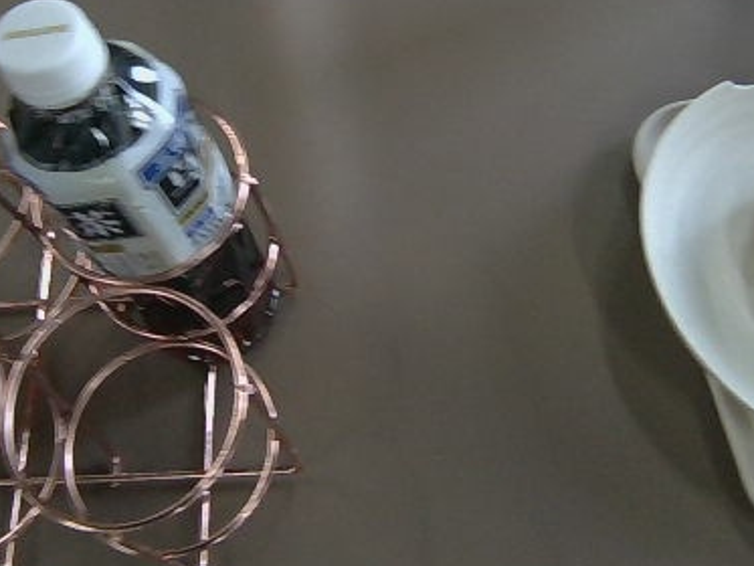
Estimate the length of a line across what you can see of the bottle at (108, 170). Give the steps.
Real size ≈ 5.7 cm
Edges: (60, 213), (189, 99)
Size in the image = √((189 − 60)² + (213 − 99)²) = 172 px
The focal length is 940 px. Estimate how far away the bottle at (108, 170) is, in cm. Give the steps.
Depth = focal length × real size / size in the image = 940 × 5.7 / 172 = 31.2 cm
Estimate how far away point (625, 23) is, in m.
0.537
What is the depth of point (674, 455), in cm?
41.2
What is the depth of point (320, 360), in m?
0.450
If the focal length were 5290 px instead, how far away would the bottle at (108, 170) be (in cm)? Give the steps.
Depth = focal length × real size / size in the image = 5290 × 5.7 / 172 = 175.3 cm
